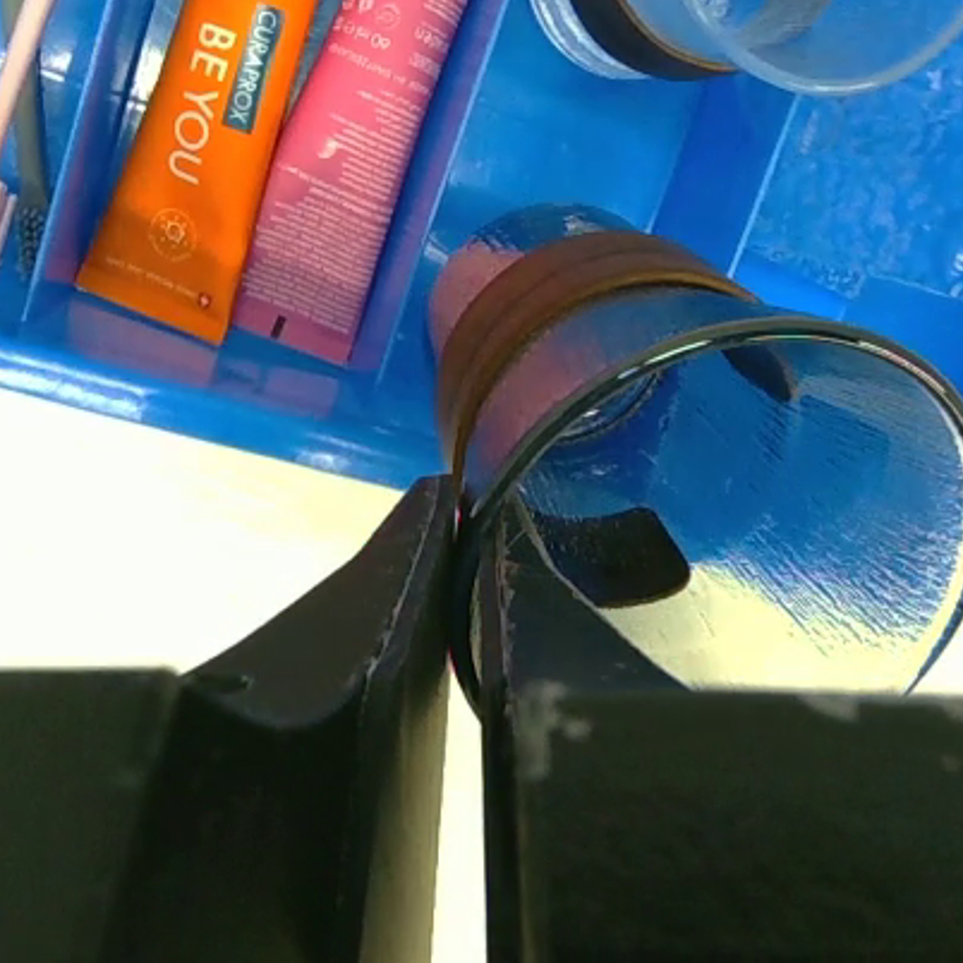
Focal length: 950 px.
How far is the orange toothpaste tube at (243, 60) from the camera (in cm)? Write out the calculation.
Physical size: about 3.1 cm
Edge pixels: (174, 34), (293, 79)
Size in pixels = sqrt((293 - 174)^2 + (79 - 34)^2) = 127 px
Depth = focal length * physical size / size in pixels = 950 * 3.1 / 127 = 23.2 cm
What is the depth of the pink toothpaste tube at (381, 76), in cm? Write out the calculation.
Physical size: about 3.1 cm
Edge pixels: (319, 55), (433, 94)
Size in pixels = sqrt((433 - 319)^2 + (94 - 55)^2) = 120 px
Depth = focal length * physical size / size in pixels = 950 * 3.1 / 120 = 24.5 cm
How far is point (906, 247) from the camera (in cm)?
23.1
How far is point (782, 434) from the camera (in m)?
0.175
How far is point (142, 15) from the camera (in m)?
0.239
